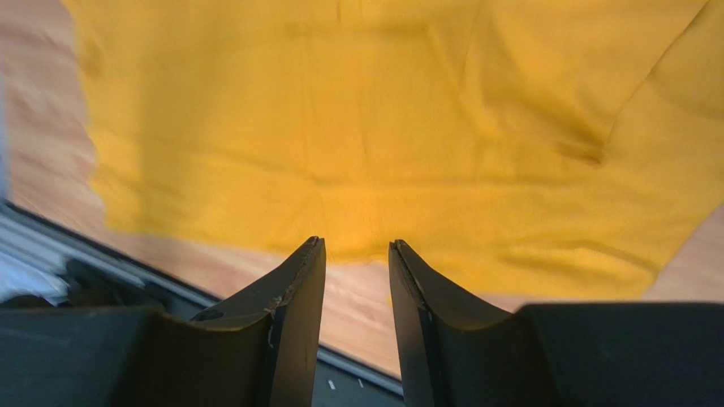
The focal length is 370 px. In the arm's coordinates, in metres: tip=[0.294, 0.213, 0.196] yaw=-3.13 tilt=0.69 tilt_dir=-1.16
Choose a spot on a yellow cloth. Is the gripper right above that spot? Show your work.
Yellow cloth: at (468, 128)
Spot straight below the gripper: (424, 170)
Offset right in the image: about 0.035 m
Offset up in the image: about 0.038 m
Image right, in the arm's axes = (cos(yaw), sin(yaw)) = (cos(-3.13), sin(-3.13)) = (-1.000, -0.012)
Image up, in the arm's axes = (-sin(yaw), cos(yaw)) = (0.012, -1.000)
Move = offset right * image right + offset up * image up = 0.035 * (-1.000, -0.012) + 0.038 * (0.012, -1.000) = (-0.035, -0.038) m
Target = tip + move = (0.294, 0.213) + (-0.035, -0.038) = (0.259, 0.175) m
Distance to move = sqrt((-0.035)^2 + (-0.038)^2) = 0.052 m
Lined up (within 0.02 m)? 0.052 >= 0.02, so no
